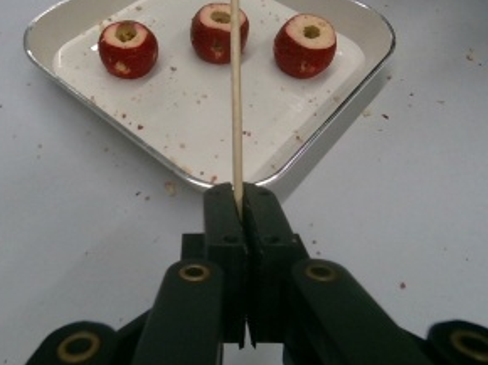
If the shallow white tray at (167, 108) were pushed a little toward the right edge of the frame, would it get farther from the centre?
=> no
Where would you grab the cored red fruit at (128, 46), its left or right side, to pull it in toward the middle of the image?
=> right
